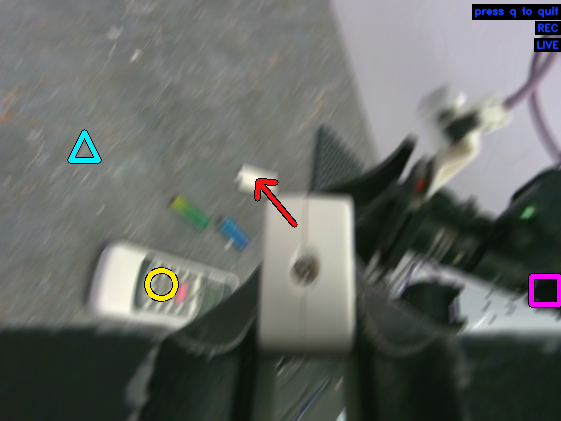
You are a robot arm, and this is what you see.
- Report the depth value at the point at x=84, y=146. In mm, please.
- about 313mm
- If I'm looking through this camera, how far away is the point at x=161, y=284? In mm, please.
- about 321mm
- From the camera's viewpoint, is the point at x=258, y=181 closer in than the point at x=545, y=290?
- no
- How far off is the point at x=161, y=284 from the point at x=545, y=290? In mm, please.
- about 319mm
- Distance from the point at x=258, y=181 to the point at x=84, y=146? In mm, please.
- about 199mm
